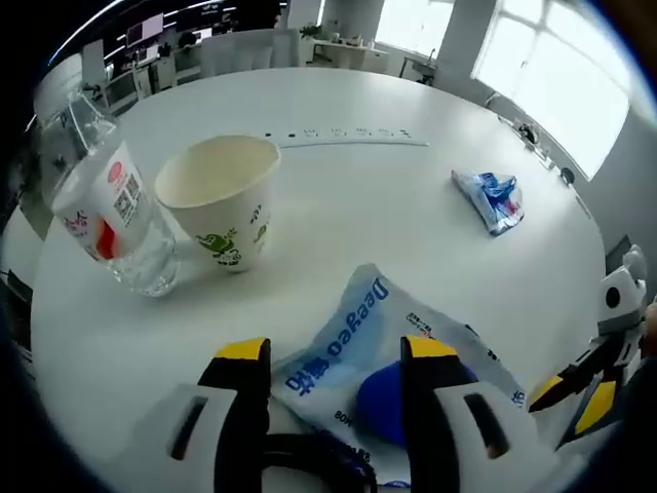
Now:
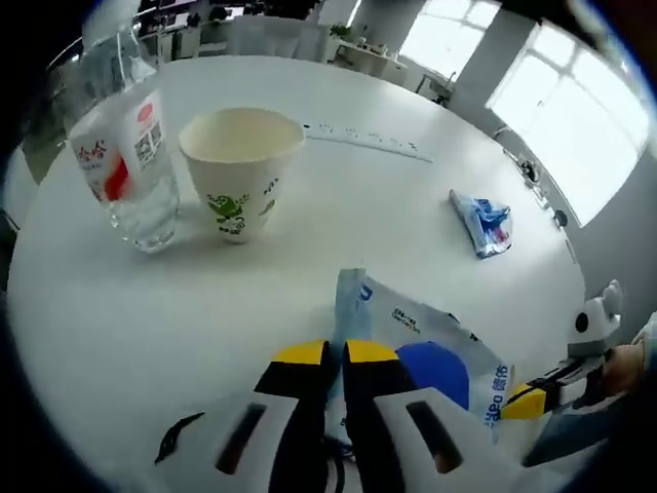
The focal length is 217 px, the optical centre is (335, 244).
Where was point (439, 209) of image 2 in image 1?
[443, 192]
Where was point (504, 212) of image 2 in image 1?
[510, 183]
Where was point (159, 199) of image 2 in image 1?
[153, 247]
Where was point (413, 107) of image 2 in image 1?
[399, 92]
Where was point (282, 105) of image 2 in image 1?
[264, 119]
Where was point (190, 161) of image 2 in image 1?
[170, 209]
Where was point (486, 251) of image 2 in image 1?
[498, 227]
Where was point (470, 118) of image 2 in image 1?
[459, 92]
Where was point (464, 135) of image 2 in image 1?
[456, 110]
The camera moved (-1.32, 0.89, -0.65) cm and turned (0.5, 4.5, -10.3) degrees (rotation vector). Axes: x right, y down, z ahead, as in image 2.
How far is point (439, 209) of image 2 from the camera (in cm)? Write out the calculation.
Match in image 1: (443, 192)
Lens distortion: too large to triangulate
Depth by eye ≈ 26.9 cm
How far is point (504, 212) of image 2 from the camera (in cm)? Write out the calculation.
Match in image 1: (510, 183)
Lens distortion: too large to triangulate
Depth by eye ≈ 28.3 cm
